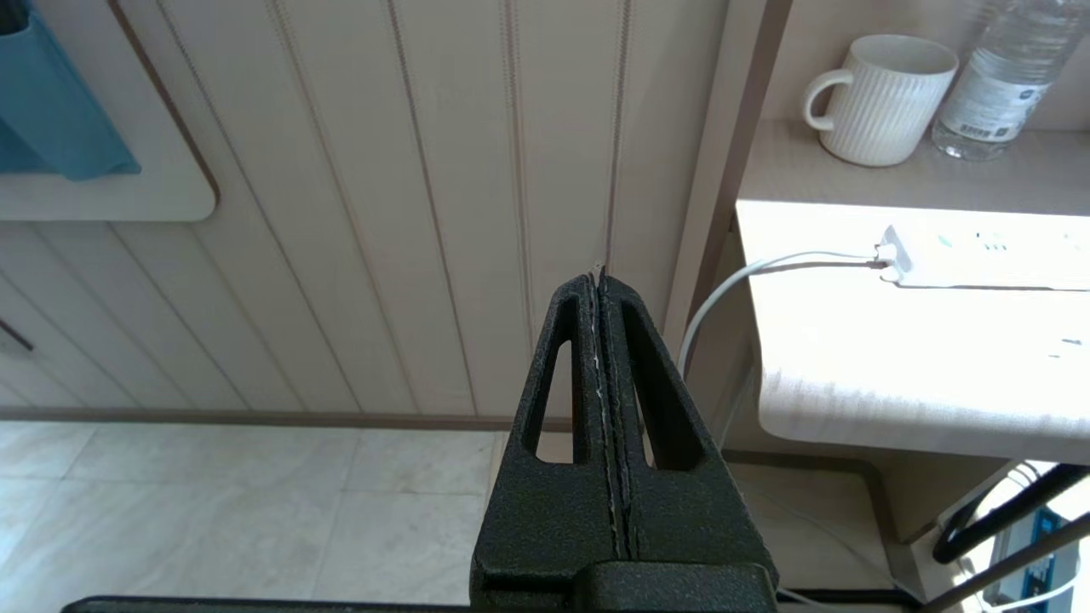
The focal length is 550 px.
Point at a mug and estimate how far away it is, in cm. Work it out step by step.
Position in the image: (895, 77)
Edge pixels: (840, 157), (904, 36)
Apparent span = √((904 - 840)² + (157 - 36)²) = 137 px
Actual span ≈ 12.0 cm
Distance from the camera = focal length · actual span / apparent span = 550 · 12.0 / 137 = 48.2 cm
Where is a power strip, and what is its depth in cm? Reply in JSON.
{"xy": [966, 256], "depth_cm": 40.4}
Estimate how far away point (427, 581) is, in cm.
92.5
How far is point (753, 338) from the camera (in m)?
0.404
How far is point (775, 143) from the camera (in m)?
0.547
